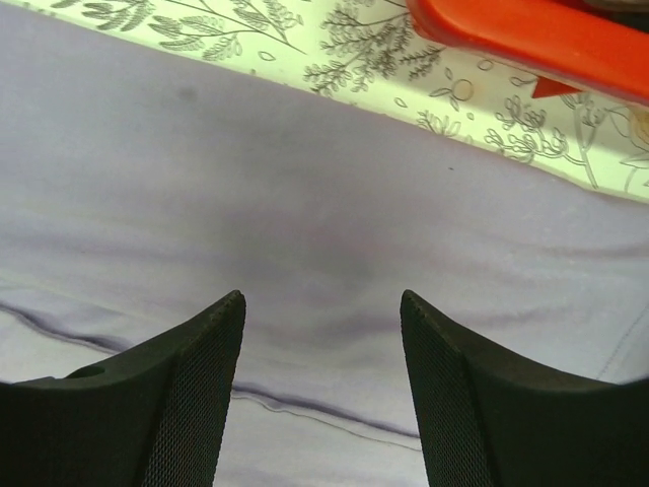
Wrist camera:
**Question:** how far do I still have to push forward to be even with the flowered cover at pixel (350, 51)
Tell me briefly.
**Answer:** About 3.6 in.

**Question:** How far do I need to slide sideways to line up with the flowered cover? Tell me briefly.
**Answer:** 0.5 in right, more or less.

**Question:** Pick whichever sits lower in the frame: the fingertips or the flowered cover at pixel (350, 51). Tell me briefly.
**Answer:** In the frame, the fingertips appear lower than the flowered cover at pixel (350, 51).

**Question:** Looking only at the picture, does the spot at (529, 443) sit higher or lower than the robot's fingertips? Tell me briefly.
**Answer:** In the picture, the spot at (529, 443) appears lower than the robot's fingertips.

